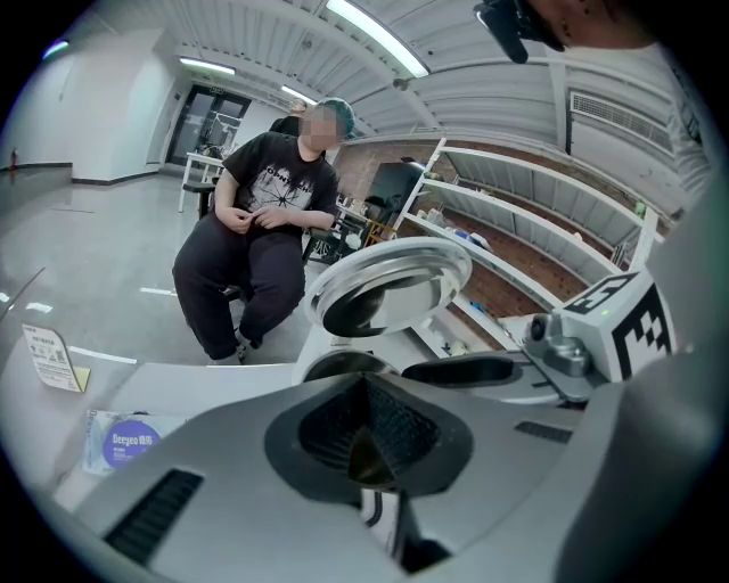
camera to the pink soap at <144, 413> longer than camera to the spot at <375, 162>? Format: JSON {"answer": null}
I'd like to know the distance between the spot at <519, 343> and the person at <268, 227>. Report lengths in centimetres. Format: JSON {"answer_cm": 191}
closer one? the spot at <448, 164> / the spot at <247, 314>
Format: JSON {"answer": "spot at <247, 314>"}
